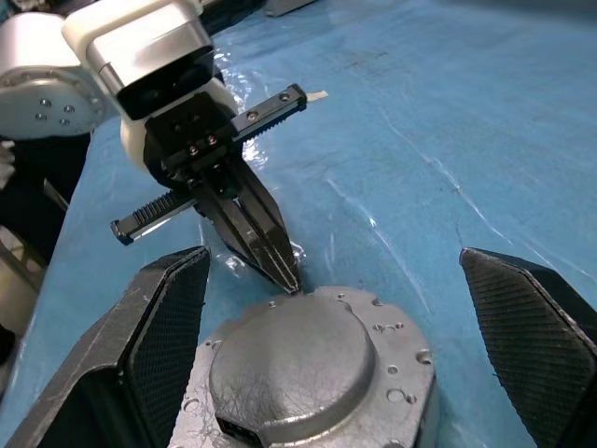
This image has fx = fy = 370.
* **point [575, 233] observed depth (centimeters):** 19
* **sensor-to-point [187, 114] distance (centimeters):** 18
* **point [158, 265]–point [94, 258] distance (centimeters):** 23
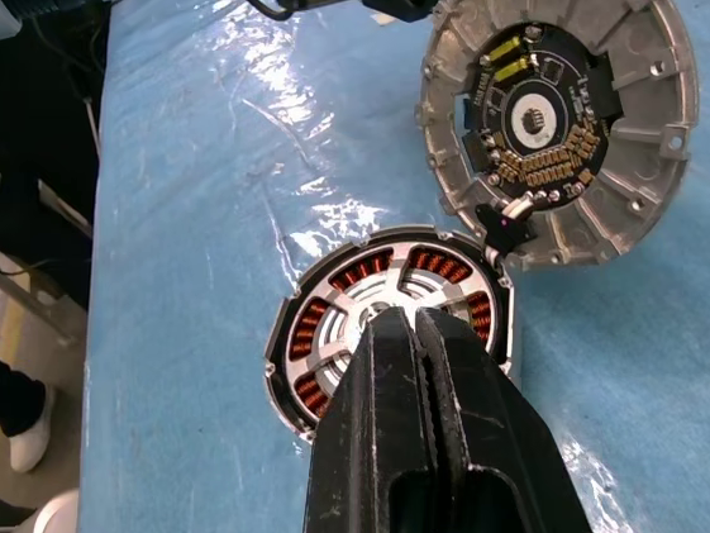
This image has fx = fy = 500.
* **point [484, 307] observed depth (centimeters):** 17
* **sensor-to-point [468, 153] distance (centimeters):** 18
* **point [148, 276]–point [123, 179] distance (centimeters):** 14
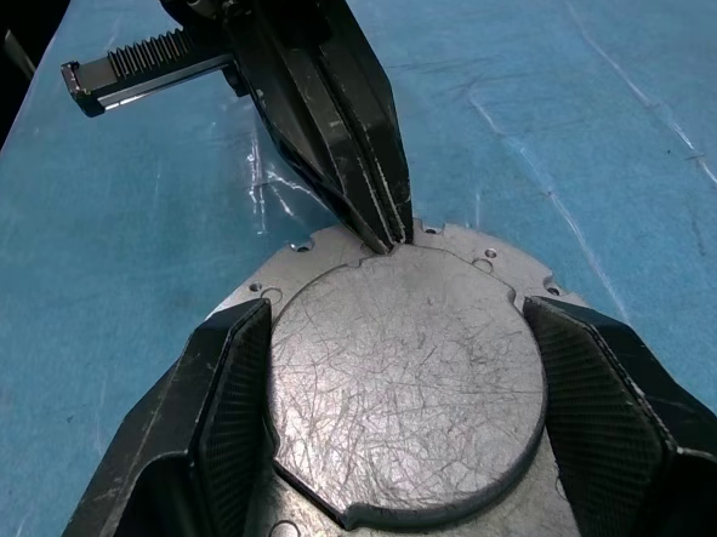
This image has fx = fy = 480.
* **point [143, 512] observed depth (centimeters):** 6
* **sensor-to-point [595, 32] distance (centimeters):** 26
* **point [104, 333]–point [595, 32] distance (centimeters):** 27
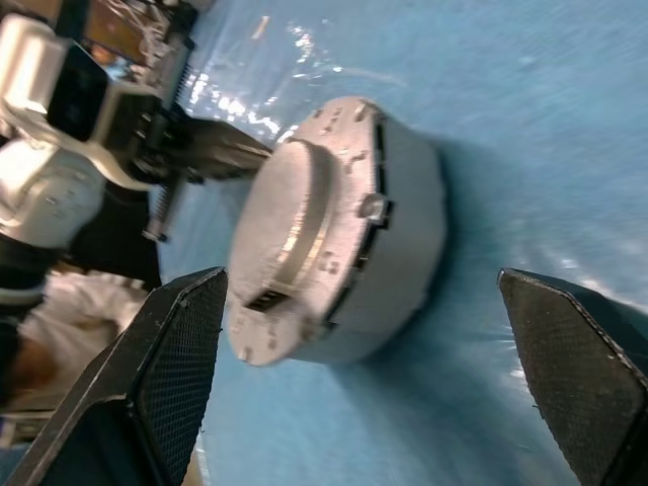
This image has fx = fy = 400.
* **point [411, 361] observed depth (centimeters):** 12
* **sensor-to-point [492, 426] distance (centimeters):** 10
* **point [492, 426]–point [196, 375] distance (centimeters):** 7
